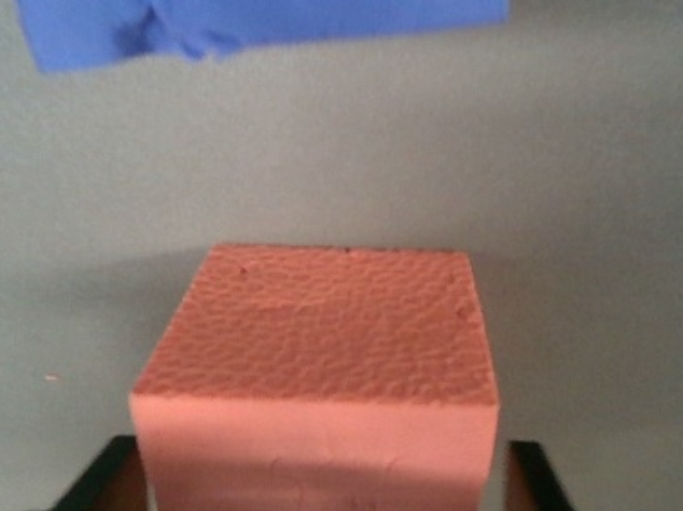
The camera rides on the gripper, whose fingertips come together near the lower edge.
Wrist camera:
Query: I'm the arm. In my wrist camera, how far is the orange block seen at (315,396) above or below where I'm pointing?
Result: 1.5 in up
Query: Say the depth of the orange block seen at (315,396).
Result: roughly 4.4 in
